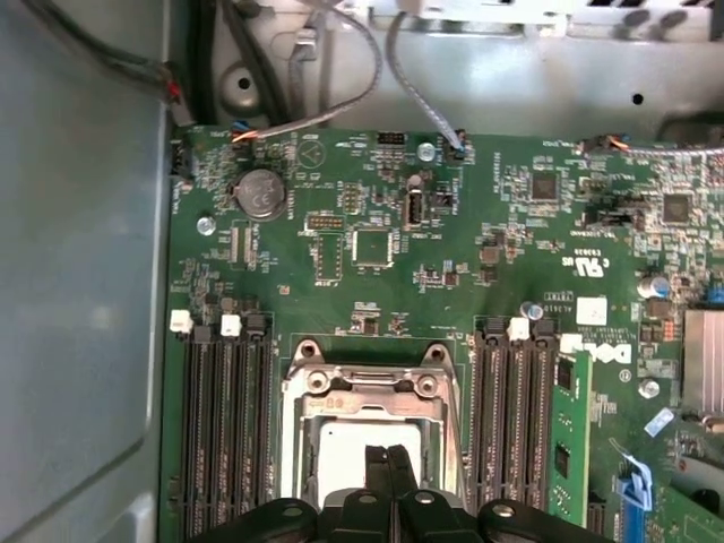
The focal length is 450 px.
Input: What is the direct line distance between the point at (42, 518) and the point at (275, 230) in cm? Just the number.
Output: 12.4
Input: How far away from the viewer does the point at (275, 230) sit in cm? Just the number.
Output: 19.5
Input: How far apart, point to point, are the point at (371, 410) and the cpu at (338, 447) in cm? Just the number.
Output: 2.0
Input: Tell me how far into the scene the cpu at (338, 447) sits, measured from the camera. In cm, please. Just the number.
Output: 18.5
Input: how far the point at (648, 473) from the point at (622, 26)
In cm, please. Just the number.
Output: 19.9
